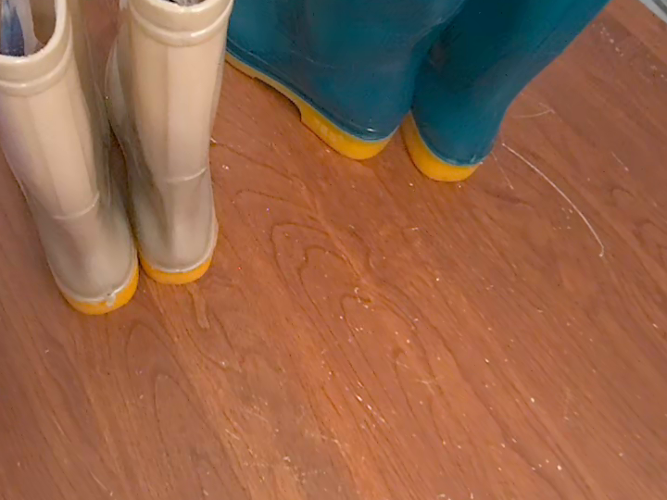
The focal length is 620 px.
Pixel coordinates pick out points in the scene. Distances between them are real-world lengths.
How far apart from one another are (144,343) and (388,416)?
171mm

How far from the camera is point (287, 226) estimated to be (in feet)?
1.614

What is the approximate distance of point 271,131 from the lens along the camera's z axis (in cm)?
53.1

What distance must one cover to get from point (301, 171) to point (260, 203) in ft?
0.150

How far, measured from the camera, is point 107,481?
1.253 ft

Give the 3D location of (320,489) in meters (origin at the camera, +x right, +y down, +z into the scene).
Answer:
(-0.013, 0.139, 0.410)

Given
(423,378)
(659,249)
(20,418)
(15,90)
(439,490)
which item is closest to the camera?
(15,90)

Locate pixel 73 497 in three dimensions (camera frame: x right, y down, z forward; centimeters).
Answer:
(-16.1, 14.2, 37.4)

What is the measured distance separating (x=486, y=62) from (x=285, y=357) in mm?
235

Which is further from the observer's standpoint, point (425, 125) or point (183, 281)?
point (425, 125)

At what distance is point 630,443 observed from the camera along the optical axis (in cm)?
47.4

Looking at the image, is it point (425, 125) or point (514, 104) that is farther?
point (514, 104)

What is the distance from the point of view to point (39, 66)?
0.198 m

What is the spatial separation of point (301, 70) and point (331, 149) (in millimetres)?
68

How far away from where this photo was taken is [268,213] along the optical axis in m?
0.493

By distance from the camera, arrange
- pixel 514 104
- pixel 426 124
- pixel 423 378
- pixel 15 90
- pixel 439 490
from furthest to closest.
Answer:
pixel 514 104 > pixel 426 124 > pixel 423 378 > pixel 439 490 > pixel 15 90

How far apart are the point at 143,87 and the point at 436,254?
30.5cm

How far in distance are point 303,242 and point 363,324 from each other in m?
0.073

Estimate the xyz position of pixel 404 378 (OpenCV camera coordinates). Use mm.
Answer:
(43, 81, 457)

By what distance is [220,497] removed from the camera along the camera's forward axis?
0.394 metres

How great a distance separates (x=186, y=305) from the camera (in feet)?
1.458

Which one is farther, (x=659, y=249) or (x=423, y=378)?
(x=659, y=249)

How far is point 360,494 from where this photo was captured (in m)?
0.415
